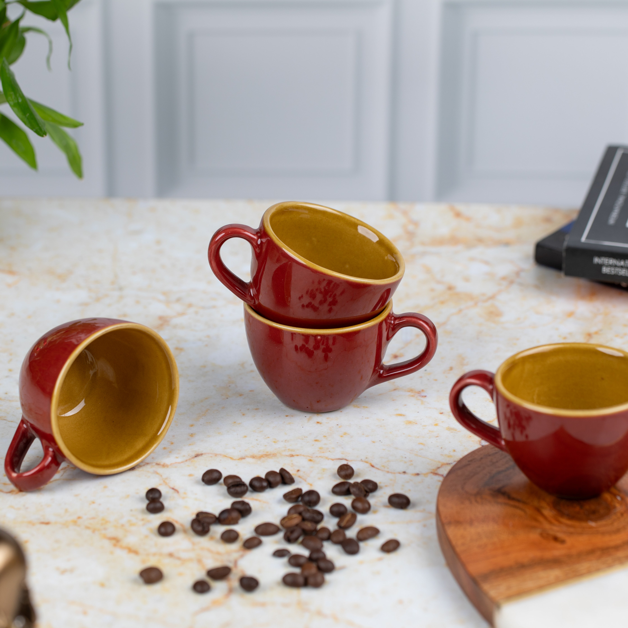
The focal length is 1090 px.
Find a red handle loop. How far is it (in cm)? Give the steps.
Pixel: (468, 414)
Edge pixels: (465, 373), (495, 446)
Span in the image = √((495 - 465)² + (446 - 373)²) = 79 px
Actual span ≈ 3.8 cm
Depth = focal length · actual span / span in the image = 1090 · 3.8 / 79 = 52.4 cm
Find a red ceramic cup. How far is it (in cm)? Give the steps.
Pixel: (311, 266)
Edge pixels: (208, 253), (400, 277)
Span in the image = √((400 - 208)² + (277 - 253)²) = 193 px
Actual span ≈ 10.3 cm
Depth = focal length · actual span / span in the image = 1090 · 10.3 / 193 = 58.2 cm
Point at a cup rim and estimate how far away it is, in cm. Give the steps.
Pixel: (63, 378)
Edge pixels: (78, 467), (145, 326)
Span in the image = √((145 - 78)² + (467 - 326)²) = 156 px
Actual span ≈ 7.5 cm
Depth = focal length · actual span / span in the image = 1090 · 7.5 / 156 = 52.4 cm
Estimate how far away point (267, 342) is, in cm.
58.6
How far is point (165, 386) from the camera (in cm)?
56.7
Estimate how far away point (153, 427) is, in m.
0.564
